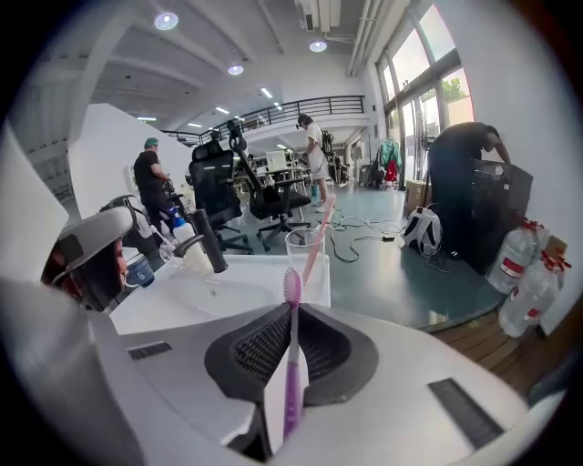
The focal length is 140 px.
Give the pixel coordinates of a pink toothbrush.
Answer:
(315, 249)

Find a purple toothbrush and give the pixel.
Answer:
[291,283]

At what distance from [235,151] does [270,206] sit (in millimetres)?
583

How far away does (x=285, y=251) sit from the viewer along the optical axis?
4.444 feet

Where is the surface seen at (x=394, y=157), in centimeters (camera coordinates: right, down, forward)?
(281.6, -218.0, 308.4)

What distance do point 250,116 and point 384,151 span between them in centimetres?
606.5

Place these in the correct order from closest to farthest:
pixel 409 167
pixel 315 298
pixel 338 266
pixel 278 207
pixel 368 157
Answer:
pixel 315 298
pixel 338 266
pixel 278 207
pixel 409 167
pixel 368 157

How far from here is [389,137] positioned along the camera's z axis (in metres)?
3.506

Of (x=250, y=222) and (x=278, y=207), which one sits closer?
(x=278, y=207)

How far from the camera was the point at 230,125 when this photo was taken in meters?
5.444

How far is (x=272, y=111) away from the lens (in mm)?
4909

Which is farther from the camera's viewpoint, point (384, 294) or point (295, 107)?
point (295, 107)

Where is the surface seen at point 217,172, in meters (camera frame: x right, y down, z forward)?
(-0.789, -0.636, 1.221)

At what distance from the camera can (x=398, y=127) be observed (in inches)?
111.66

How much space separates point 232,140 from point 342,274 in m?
1.518

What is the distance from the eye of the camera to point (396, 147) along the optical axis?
295.8 centimetres

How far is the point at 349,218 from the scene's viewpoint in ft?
6.292

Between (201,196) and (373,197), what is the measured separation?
131.02 inches

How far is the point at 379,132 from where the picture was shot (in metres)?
3.599
